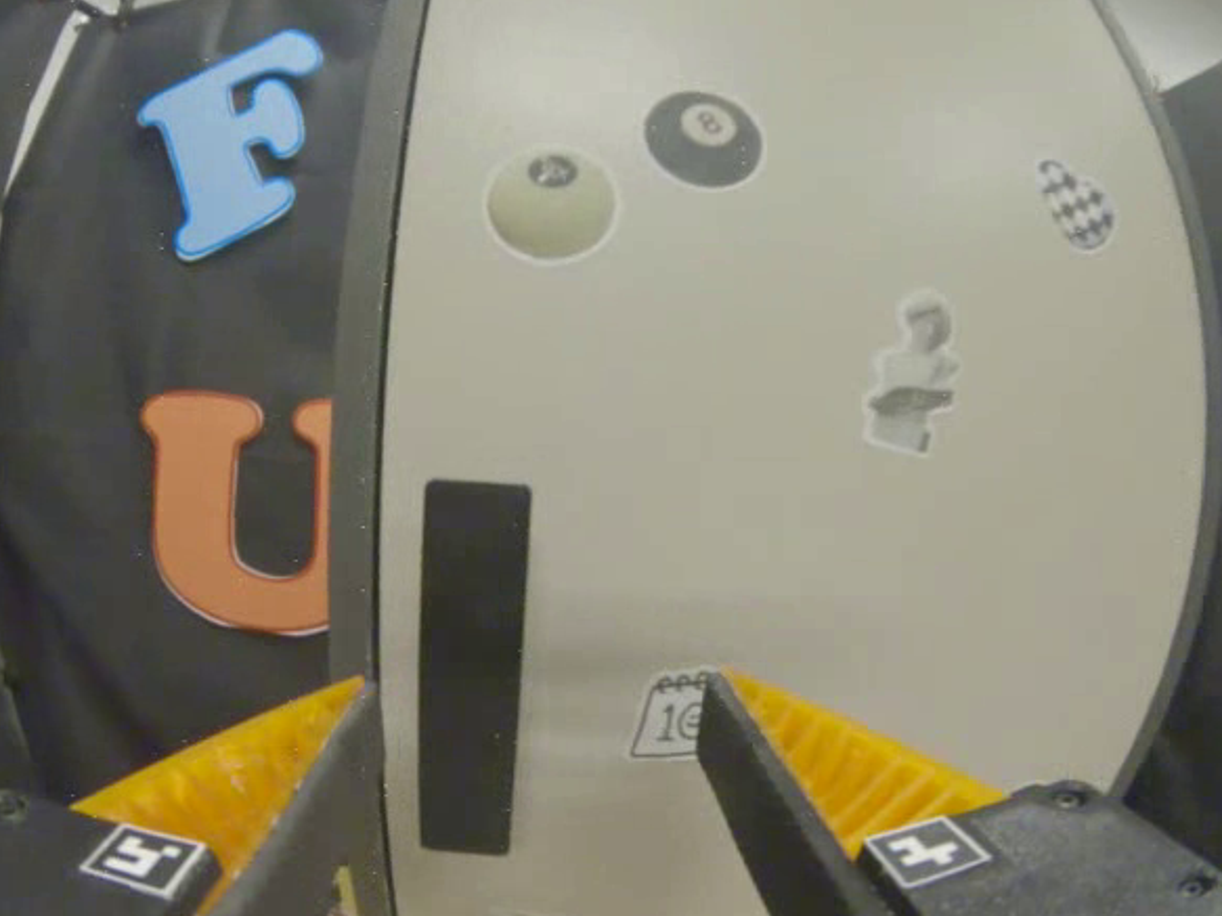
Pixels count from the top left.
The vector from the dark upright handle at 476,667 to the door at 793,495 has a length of 119 mm.
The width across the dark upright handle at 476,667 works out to 33 mm.
